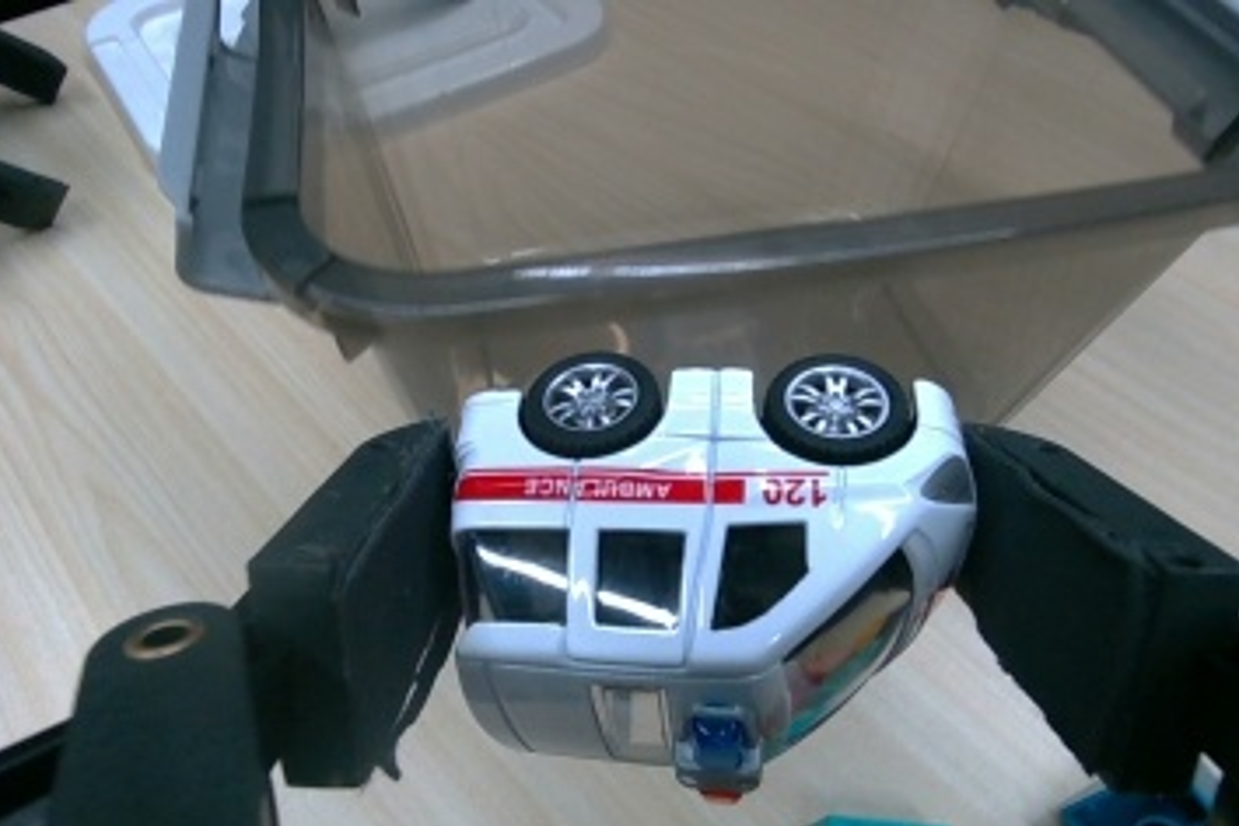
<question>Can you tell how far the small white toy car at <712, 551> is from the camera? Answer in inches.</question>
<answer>3.3 in</answer>
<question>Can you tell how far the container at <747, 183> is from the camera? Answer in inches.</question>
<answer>13.4 in</answer>
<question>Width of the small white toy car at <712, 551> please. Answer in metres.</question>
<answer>0.056 m</answer>
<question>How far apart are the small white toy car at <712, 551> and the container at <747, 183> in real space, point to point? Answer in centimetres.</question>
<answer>28.7 cm</answer>
